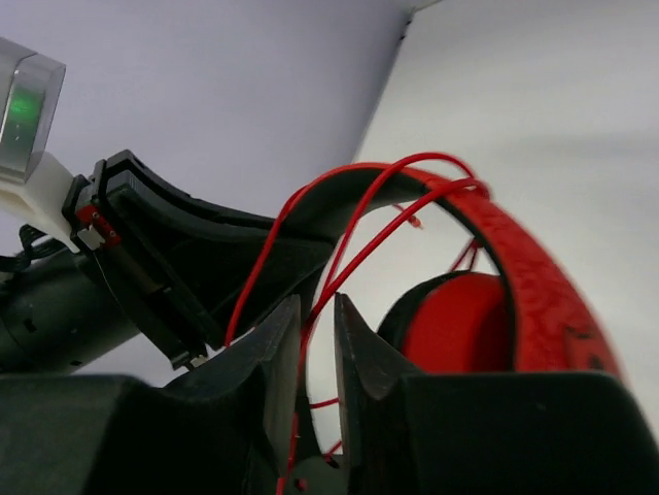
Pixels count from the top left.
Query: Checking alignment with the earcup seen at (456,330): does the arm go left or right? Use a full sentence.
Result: To grasp the earcup seen at (456,330), the jaws have to slide right.
